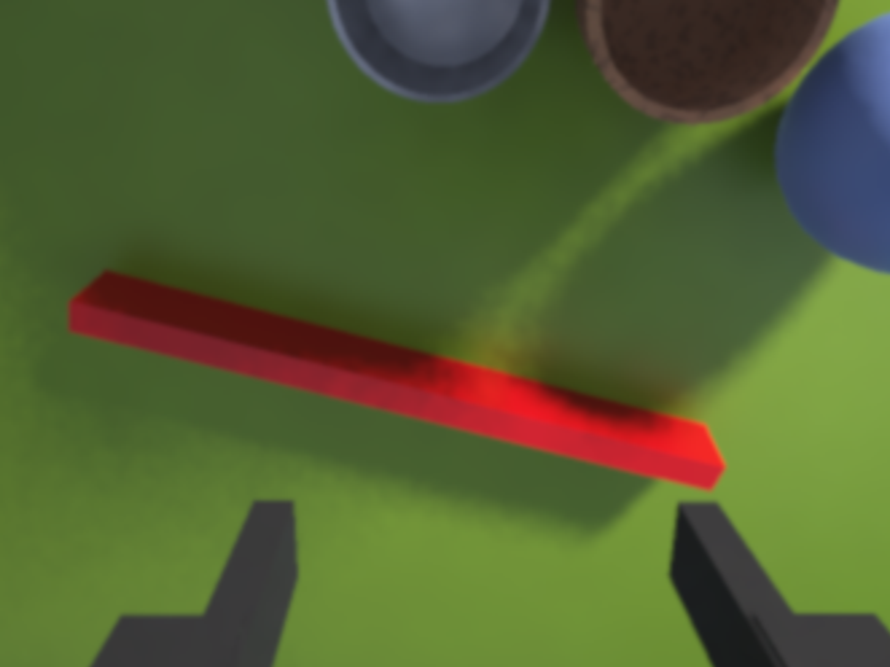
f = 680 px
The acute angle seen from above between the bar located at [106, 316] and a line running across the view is 16°.
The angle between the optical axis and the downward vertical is 31°.
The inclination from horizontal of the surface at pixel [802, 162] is 79°.
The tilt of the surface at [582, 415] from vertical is 1°.
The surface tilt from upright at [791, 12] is 3°.
